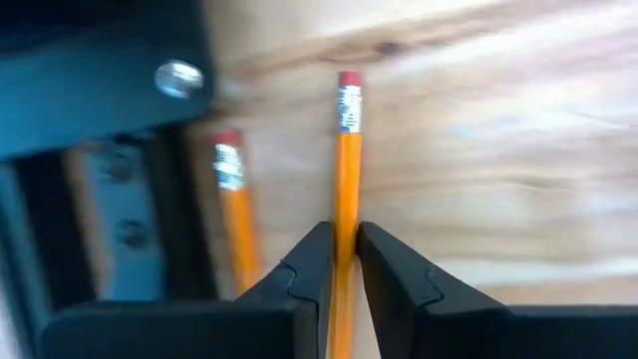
> How far back from the lens is the orange pencil at pixel (347, 189) (centimeters)? No need to be exact. Answer in JSON.
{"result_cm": 11}
